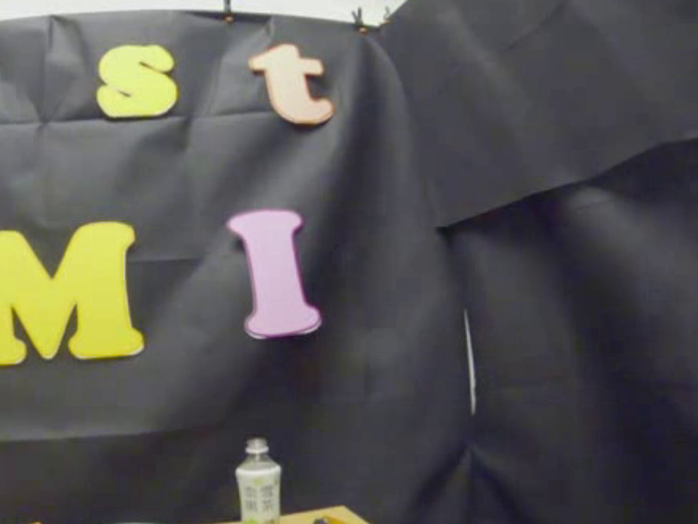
In this image, the point at (x=322, y=78) is behind the green-labelled bottle near (x=260, y=505) by roughly 66.4 centimetres.
Comparing how far the point at (x=201, y=474) and the point at (x=211, y=46) are from the camera, the farther is the point at (x=211, y=46).
Ranking the point at (x=436, y=157) and the point at (x=394, y=439) by depth, the farther comes out as the point at (x=436, y=157).
